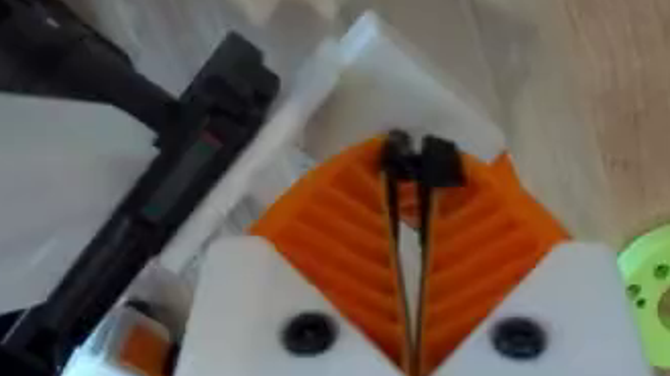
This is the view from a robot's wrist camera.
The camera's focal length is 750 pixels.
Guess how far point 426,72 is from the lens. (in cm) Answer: 19.6 cm
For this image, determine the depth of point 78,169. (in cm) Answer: 17.6 cm
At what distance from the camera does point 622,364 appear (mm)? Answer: 118 mm
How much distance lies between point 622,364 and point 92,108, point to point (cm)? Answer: 13.8 cm
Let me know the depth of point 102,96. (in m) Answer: 0.203 m
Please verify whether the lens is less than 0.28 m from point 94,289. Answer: yes
